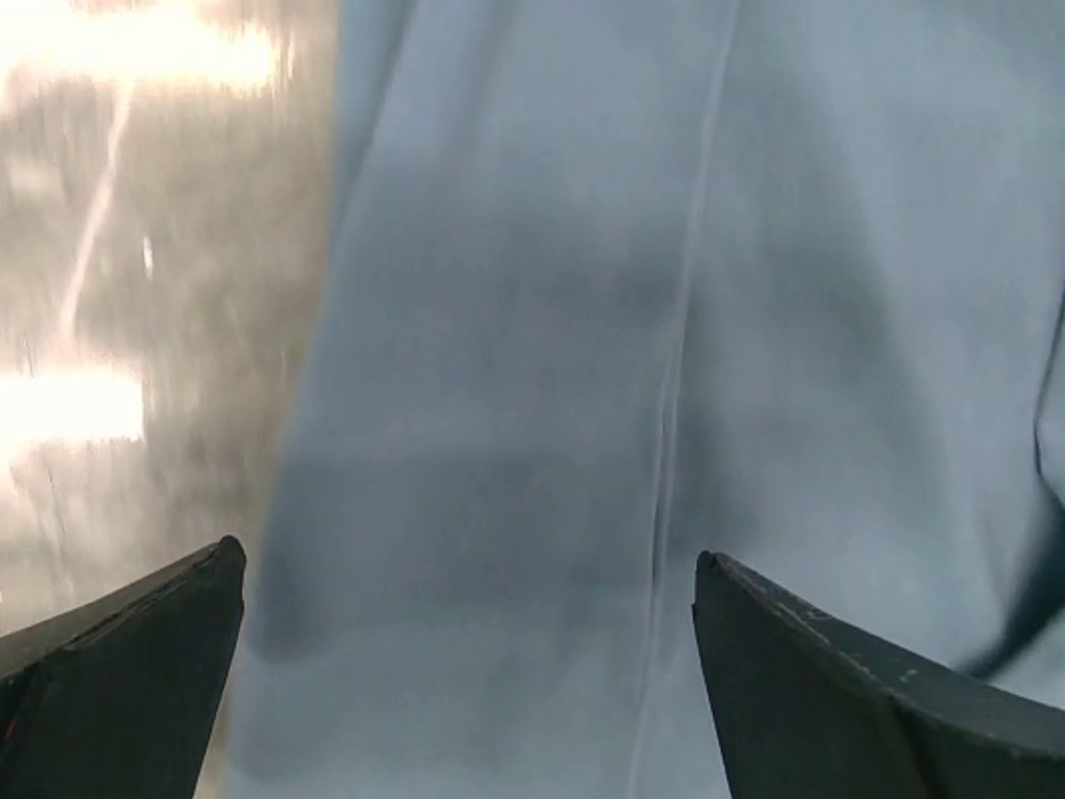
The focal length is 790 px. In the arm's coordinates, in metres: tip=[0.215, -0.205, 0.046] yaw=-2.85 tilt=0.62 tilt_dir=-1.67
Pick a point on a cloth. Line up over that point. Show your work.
Cloth: pixel (755, 275)
Spot straight below the gripper: (432, 498)
Offset right in the image ≈ 0.077 m
Offset up in the image ≈ 0.050 m
Image right, in the arm's axes = (cos(yaw), sin(yaw)) = (cos(-2.85), sin(-2.85)) = (-0.958, -0.287)
Image up, in the arm's axes = (-sin(yaw), cos(yaw)) = (0.287, -0.958)
Move = offset right × image right + offset up × image up = 0.077 × (-0.958, -0.287) + 0.050 × (0.287, -0.958) = (-0.059, -0.070) m
New position = tip + move = (0.215, -0.205) + (-0.059, -0.070) = (0.156, -0.275) m
Distance to move = √((-0.059)² + (-0.070)²) = 0.092 m
Lined up before the move (within 0.02 m)? 0.092 ≥ 0.02, so no
